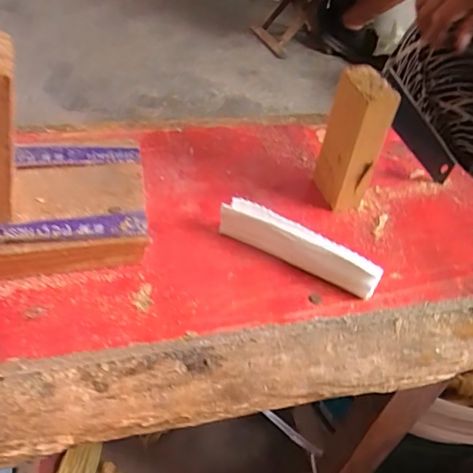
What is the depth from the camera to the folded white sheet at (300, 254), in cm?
22.9
